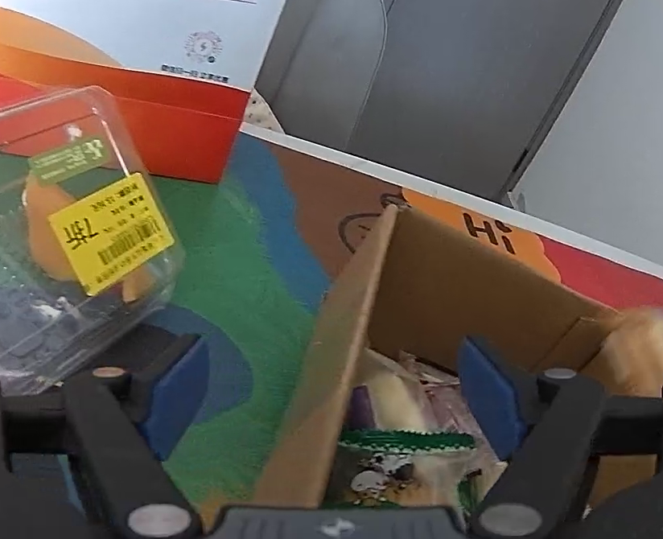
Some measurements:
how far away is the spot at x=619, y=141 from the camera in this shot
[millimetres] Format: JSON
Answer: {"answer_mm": 1595}
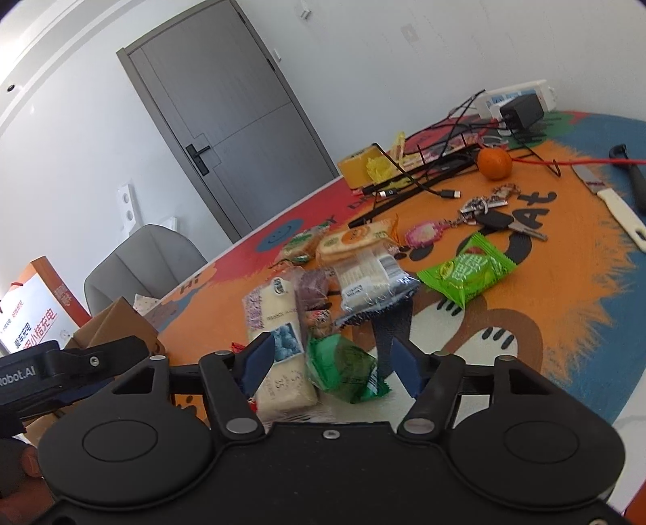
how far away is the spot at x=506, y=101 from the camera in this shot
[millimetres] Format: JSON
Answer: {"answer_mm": 371}
